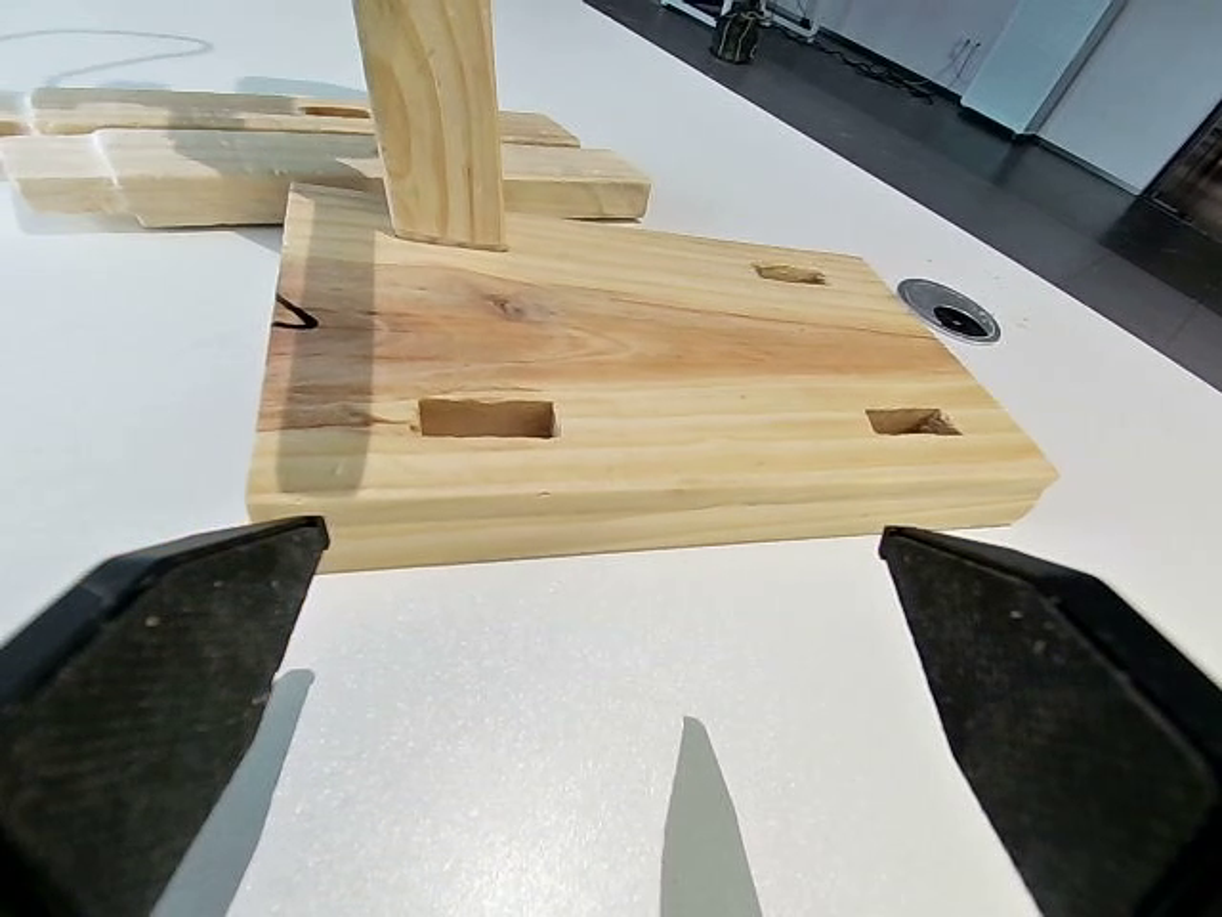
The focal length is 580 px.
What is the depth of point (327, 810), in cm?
10.5
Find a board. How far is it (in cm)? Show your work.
Position in the image: (629, 392)
Edge pixels: (265, 371), (1055, 473)
Size in pixels = sqrt((1055 - 265)^2 + (473 - 371)^2) = 797 px
Real size: about 23.5 cm
Distance from the camera = focal length * real size / size in pixels = 580 * 23.5 / 797 = 17.1 cm
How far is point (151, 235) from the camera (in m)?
0.189
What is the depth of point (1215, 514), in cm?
25.3
